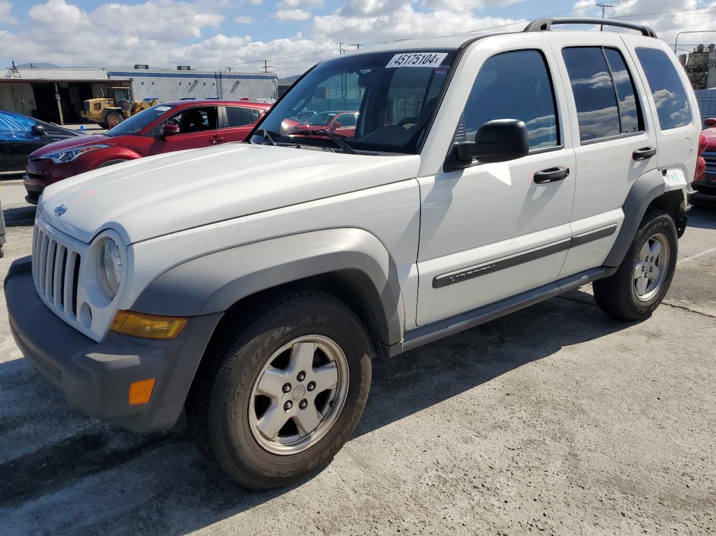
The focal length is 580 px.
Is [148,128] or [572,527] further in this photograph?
[148,128]

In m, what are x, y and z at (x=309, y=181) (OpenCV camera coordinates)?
(-0.21, -0.37, 2.50)

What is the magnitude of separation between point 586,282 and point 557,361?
1.86ft

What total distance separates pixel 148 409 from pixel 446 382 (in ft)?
6.52

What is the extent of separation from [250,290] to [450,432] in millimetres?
1478

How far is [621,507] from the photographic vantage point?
252 centimetres

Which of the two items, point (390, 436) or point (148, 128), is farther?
point (148, 128)

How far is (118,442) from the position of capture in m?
3.00

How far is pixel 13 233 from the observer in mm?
7647

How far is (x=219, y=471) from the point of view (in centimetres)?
244

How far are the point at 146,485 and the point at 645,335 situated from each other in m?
3.58

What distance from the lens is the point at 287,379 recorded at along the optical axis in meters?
2.50

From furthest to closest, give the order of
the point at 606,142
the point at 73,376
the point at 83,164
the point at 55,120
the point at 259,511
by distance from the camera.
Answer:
the point at 55,120, the point at 83,164, the point at 606,142, the point at 259,511, the point at 73,376

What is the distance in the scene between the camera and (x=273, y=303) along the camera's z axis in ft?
7.78

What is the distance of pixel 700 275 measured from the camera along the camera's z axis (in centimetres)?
576

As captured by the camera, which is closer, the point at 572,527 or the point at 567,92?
the point at 572,527

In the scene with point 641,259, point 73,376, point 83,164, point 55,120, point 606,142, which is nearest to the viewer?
point 73,376

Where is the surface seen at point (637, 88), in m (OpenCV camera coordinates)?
(1.91, -1.23, 3.95)

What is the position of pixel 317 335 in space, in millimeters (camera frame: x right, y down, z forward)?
(-177, 293, 2517)

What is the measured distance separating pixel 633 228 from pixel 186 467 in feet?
10.5

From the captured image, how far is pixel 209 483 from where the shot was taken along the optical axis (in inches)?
106

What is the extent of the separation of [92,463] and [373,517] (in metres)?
1.42

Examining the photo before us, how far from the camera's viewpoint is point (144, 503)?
2545 mm
